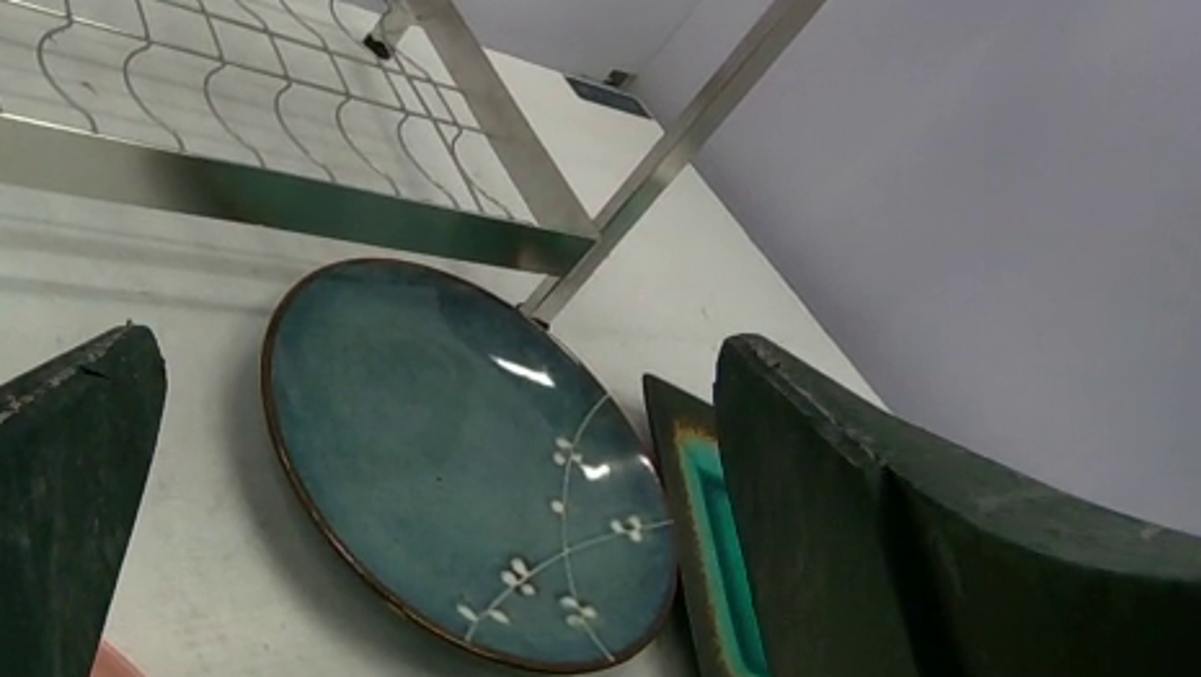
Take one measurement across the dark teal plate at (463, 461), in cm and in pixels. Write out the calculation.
True size ≈ 20.6 cm
Edge pixels: (291, 291), (644, 644)
Size in pixels = √((644 - 291)² + (644 - 291)²) = 499 px
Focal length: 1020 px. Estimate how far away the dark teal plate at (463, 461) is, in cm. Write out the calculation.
Depth = focal length × true size / size in pixels = 1020 × 20.6 / 499 = 42.1 cm
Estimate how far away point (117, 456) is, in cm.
13.3
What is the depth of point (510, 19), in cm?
91.1
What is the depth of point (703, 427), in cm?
57.2
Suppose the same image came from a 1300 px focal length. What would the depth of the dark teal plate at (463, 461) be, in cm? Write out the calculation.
Depth = focal length × true size / size in pixels = 1300 × 20.6 / 499 = 53.7 cm
